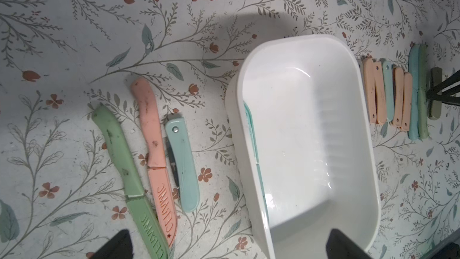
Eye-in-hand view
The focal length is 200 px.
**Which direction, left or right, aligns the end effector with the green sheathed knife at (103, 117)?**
left

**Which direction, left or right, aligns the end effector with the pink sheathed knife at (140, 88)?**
left

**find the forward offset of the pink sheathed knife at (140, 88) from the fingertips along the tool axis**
approx. 12.9cm

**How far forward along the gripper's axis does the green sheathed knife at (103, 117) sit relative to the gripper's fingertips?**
approx. 10.7cm

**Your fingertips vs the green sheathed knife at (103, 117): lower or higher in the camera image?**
lower

